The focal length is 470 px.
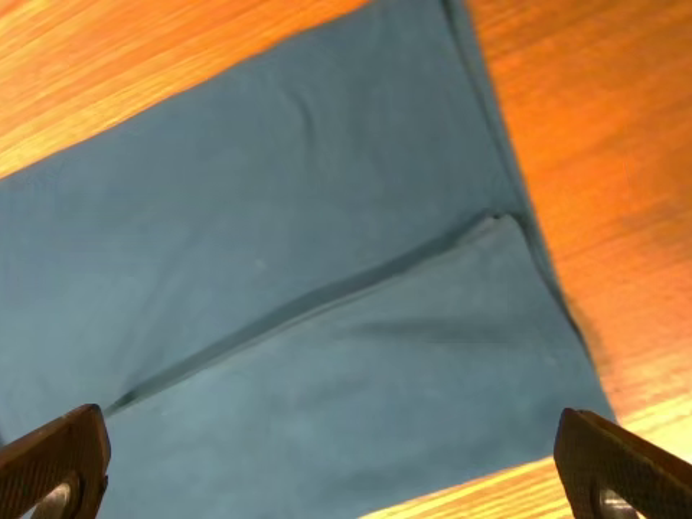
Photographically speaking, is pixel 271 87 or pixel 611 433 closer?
pixel 611 433

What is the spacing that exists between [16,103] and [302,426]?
1.180 feet

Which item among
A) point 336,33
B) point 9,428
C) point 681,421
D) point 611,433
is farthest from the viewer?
point 9,428

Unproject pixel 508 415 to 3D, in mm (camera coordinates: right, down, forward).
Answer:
(107, 103, 309)

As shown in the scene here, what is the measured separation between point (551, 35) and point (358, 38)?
0.134 m

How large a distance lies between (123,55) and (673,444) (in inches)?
19.18

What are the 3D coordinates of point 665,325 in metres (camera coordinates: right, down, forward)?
(0.204, 0.042, 0.298)

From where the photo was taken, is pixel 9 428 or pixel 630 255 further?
pixel 9 428

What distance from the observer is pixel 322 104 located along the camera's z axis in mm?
344

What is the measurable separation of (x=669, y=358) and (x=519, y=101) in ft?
0.633

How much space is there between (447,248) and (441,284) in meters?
0.025

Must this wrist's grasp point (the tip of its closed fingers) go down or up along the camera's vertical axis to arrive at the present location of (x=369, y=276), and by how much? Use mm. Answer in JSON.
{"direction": "up", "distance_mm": 23}

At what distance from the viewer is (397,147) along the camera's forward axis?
0.333m

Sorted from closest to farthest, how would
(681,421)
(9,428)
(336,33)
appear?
(681,421) → (336,33) → (9,428)

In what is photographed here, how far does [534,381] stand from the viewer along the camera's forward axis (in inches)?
12.07

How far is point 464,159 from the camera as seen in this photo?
0.324 metres

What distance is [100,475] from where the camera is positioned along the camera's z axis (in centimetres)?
9.0

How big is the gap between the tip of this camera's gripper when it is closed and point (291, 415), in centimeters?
25.6

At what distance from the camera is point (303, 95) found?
1.138 ft

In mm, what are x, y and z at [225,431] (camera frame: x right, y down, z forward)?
(-89, 127, 345)

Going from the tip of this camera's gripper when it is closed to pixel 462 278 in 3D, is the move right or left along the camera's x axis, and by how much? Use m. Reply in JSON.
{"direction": "right", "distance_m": 0.080}

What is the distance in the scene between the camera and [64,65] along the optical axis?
385 millimetres

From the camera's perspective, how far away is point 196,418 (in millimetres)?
349

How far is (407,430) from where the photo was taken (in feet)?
1.052

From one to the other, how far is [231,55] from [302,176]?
0.113 m

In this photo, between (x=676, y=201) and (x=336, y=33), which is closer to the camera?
(x=676, y=201)

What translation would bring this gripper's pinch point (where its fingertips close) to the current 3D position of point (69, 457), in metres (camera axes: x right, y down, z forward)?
(-0.047, 0.000, -0.014)
